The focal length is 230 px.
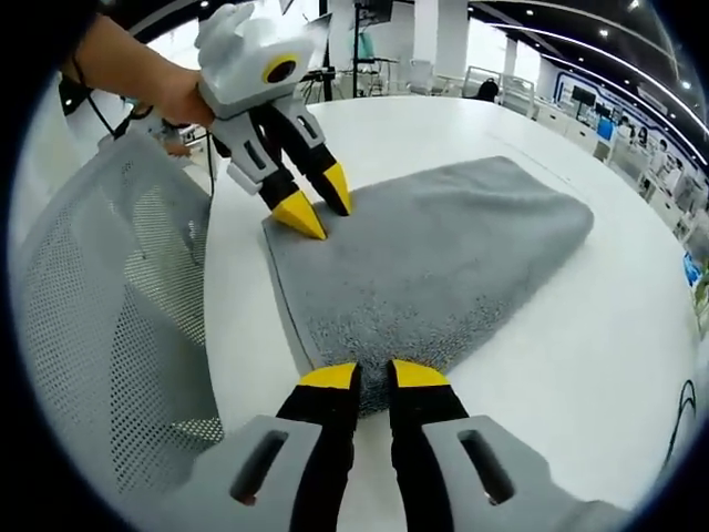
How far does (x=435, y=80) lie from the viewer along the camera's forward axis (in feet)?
9.26

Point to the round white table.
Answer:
(598, 355)

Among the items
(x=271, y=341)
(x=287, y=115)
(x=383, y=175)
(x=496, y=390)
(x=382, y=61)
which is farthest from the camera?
(x=382, y=61)

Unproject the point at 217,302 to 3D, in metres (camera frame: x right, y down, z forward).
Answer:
(-0.123, 0.036, 0.164)

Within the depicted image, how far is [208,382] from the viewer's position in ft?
0.39

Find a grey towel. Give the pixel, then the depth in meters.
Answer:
(432,254), 0.174 meters

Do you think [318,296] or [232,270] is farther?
[232,270]

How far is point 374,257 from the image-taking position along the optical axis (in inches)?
6.89

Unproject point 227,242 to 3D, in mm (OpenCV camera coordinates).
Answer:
(-142, -17, 210)

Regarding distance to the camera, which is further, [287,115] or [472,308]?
[287,115]

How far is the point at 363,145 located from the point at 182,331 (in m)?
0.35

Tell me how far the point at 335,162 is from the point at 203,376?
0.685 feet

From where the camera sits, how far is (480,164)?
29.4 centimetres

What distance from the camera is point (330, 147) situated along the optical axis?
349 millimetres

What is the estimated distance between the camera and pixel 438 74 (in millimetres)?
2988

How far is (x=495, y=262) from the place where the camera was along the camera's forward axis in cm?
16.7

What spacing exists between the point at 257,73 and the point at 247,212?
6.48 inches

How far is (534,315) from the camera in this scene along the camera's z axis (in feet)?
0.48

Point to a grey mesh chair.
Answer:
(100, 333)

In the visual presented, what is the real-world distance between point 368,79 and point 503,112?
5.644 feet
